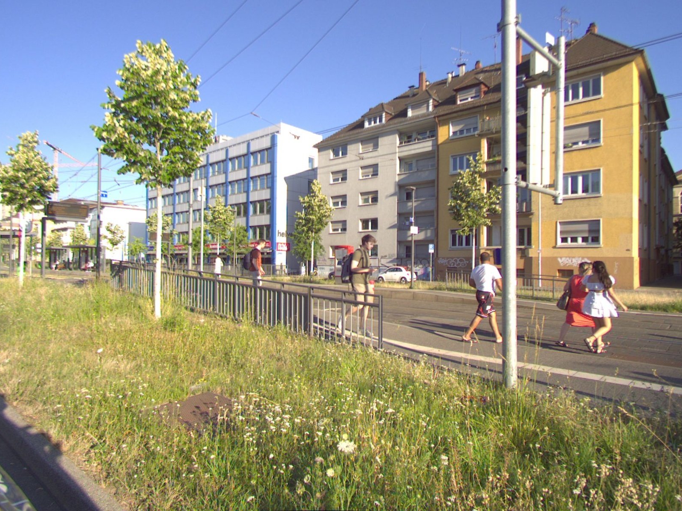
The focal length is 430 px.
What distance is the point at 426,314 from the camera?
12.0 metres

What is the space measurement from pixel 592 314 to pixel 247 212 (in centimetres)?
5416

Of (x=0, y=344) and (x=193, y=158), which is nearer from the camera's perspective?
(x=0, y=344)

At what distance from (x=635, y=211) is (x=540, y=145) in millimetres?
28302

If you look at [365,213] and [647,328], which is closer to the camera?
[647,328]

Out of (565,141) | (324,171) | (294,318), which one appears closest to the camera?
(565,141)

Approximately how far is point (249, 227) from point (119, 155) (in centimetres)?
5142

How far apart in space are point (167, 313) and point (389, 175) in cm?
3743

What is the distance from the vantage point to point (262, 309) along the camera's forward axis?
25.8 ft

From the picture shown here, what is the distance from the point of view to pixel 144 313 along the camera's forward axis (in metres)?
8.26

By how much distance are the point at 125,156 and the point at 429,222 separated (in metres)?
36.7

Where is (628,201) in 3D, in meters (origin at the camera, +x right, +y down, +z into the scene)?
(18.59, -3.39, 28.44)

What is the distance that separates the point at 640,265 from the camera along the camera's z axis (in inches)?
1202

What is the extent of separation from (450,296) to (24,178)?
50.4 feet

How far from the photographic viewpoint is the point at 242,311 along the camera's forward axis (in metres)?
8.27

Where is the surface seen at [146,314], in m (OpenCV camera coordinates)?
(-3.76, 1.10, 8.08)

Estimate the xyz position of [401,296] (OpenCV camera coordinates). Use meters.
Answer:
(2.35, 1.57, 16.80)

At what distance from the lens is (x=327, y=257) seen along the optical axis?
159 feet

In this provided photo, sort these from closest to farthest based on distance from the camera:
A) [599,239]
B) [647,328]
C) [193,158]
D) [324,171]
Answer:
1. [193,158]
2. [647,328]
3. [599,239]
4. [324,171]

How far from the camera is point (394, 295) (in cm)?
1701

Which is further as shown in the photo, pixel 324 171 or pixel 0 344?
pixel 324 171

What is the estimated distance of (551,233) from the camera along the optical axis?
31336 mm

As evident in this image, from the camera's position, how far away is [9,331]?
24.3 ft
